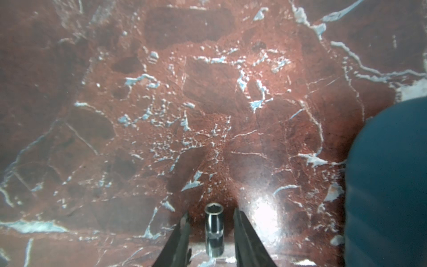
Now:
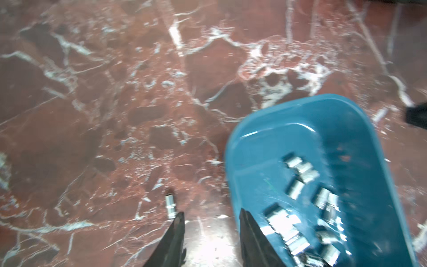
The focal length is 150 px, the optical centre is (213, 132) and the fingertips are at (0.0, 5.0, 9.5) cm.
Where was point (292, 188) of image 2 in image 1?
out of view
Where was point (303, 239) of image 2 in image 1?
out of view
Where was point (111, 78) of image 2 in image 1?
out of view
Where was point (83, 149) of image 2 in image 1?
[49, 81]
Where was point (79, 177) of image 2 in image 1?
[40, 139]
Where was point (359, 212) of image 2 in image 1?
out of view
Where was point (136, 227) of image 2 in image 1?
[145, 250]
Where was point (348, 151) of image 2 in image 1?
out of view
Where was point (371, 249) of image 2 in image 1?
out of view
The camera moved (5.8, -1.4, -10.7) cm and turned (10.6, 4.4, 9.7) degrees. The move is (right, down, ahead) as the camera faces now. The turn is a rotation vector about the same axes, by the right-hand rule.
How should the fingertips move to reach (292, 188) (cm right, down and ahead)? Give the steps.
Same point in image 1: out of view, so can't triangulate
Depth by eye ≈ 20.4 cm
Right of the camera ≈ 10.7 cm
Down from the camera ≈ 7.1 cm
From the fingertips = (right, down, depth) - fingertips = (10.7, 7.1, 20.4) - (0.0, 5.0, 9.5) = (10.7, 2.1, 10.9) cm
Would closing now pinch that exact spot? no
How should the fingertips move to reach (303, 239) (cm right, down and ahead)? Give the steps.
Same point in image 1: out of view, so can't triangulate
Depth by eye ≈ 19.0 cm
Right of the camera ≈ 11.5 cm
Down from the camera ≈ 12.7 cm
From the fingertips = (right, down, depth) - fingertips = (11.5, 12.7, 19.0) - (0.0, 5.0, 9.5) = (11.5, 7.7, 9.5) cm
Would closing now pinch that exact spot? no
